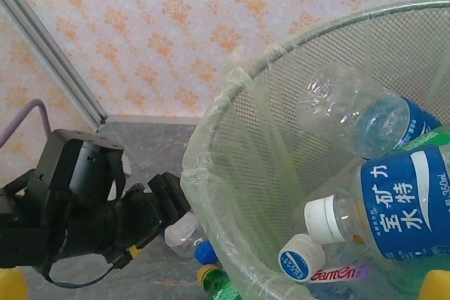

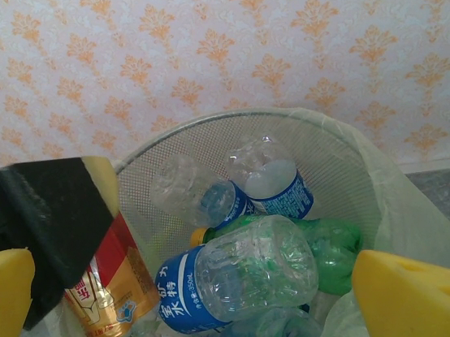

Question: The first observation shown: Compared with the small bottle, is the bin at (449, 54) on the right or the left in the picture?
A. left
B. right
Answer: B

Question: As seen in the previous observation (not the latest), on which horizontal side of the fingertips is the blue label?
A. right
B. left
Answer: A

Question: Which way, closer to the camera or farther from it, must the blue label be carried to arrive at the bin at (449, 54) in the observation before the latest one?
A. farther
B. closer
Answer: A

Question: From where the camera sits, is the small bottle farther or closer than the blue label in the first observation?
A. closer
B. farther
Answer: B

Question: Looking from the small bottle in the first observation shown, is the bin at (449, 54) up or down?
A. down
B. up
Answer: B

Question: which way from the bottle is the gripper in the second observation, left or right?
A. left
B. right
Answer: A

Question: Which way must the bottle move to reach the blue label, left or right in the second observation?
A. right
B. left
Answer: B

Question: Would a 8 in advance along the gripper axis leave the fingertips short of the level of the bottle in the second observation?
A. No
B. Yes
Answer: A

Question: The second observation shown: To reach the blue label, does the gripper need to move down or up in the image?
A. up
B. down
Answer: B

